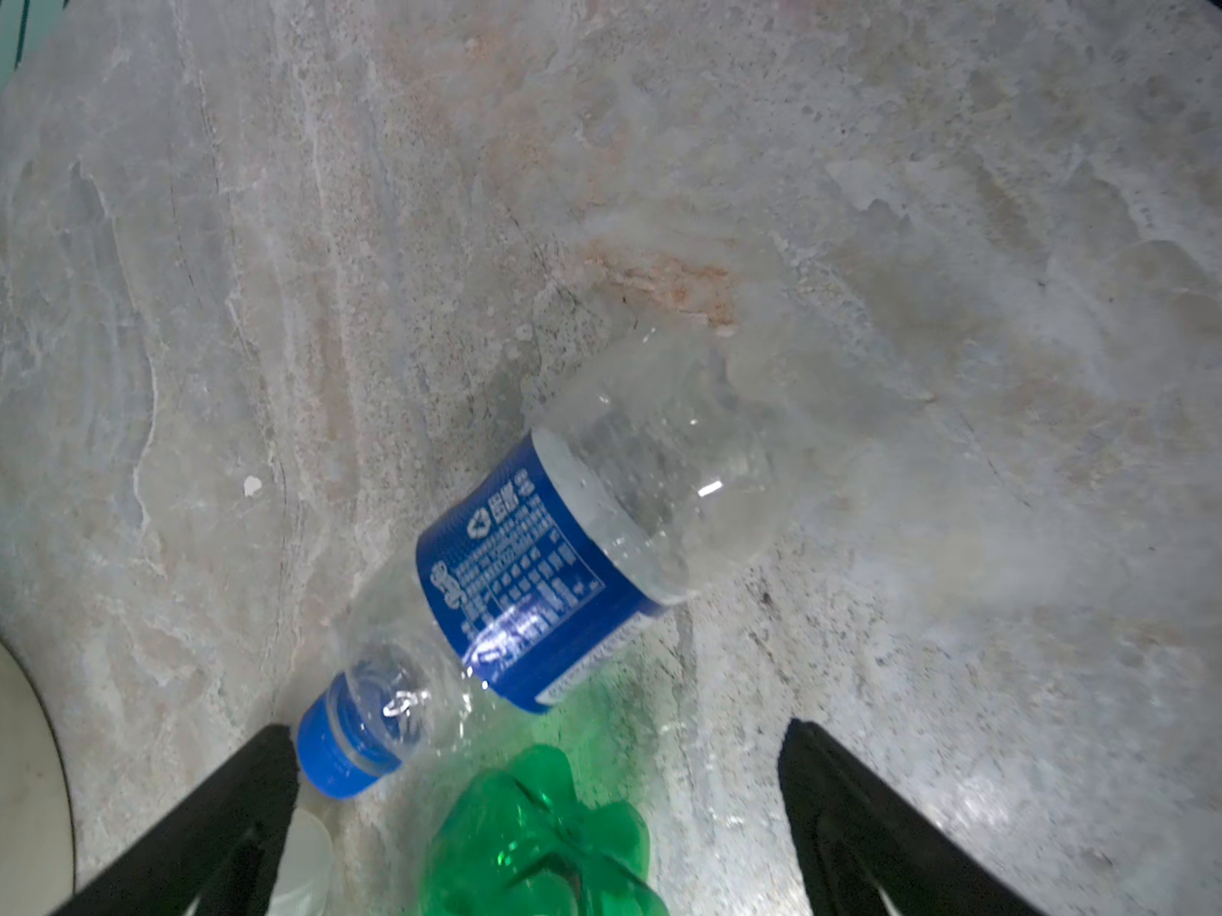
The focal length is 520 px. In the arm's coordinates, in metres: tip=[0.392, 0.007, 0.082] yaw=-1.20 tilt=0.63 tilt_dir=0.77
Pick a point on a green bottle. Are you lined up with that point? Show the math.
Green bottle: pixel (533, 860)
Going straight down, the gripper lands at: (568, 693)
Gap right in the image: about -0.008 m
Gap up in the image: about -0.035 m
Image right, in the arm's axes = (cos(yaw), sin(yaw)) = (cos(-1.20), sin(-1.20)) = (0.362, -0.932)
Image up, in the arm's axes = (-sin(yaw), cos(yaw)) = (0.932, 0.362)
Move = gap right * image right + gap up * image up = -0.008 * (0.362, -0.932) + (-0.035) * (0.932, 0.362) = (-0.036, -0.005) m
New position = tip + move = (0.392, 0.007) + (-0.036, -0.005) = (0.356, 0.002) m
Length of the move = sqrt((-0.036)^2 + (-0.005)^2) = 0.036 m
Lined up (within 0.02 m)? 0.036 >= 0.02, so no
